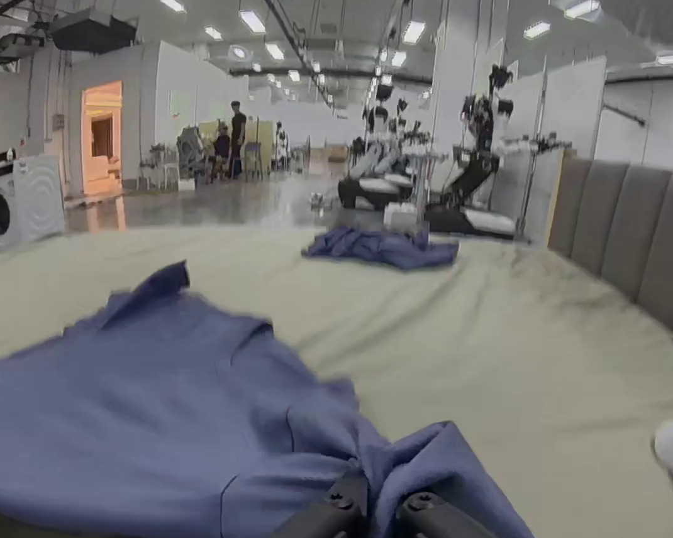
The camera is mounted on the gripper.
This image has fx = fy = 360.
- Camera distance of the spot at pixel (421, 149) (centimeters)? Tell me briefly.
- Roughly 393.9 cm.
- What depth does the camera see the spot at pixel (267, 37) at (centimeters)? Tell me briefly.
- About 697.8 cm from the camera.
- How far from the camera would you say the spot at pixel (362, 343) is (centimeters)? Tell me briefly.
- Depth: 45.5 cm.
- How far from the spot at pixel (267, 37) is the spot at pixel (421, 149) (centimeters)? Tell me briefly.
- About 550.1 cm, straight-line.
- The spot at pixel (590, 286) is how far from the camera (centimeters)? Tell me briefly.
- Somewhere near 73.7 cm.
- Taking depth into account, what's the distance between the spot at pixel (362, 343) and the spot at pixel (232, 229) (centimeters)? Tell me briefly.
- Close to 74.6 cm.
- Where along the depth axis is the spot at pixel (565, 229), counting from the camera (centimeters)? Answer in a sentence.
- I'd estimate 100.9 cm.
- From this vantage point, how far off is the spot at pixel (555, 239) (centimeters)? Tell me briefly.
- About 106.6 cm from the camera.
